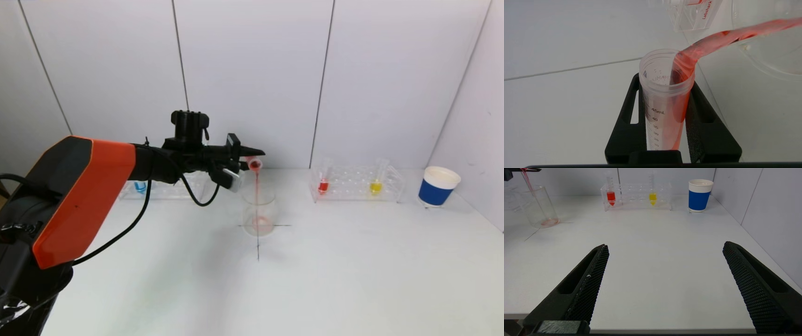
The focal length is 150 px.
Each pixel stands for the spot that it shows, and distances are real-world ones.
The vector from the spot at column 699, row 64 to the spot at column 767, row 82 has a length of 20cm.
The spot at column 699, row 64 is at a depth of 40cm.
As the crow flies, the spot at column 762, row 53 to the spot at column 552, row 82 is 42cm.
The spot at column 517, row 160 is at a depth of 28cm.
Measured from the camera, the spot at column 552, row 82 is 35cm away.
The Euclidean distance from the spot at column 651, row 27 to the spot at column 517, row 160 measures 43cm.
Of the spot at column 767, row 82 and the spot at column 603, row 59, the camera is farther from the spot at column 603, row 59.
The spot at column 762, row 53 is at a depth of 22cm.
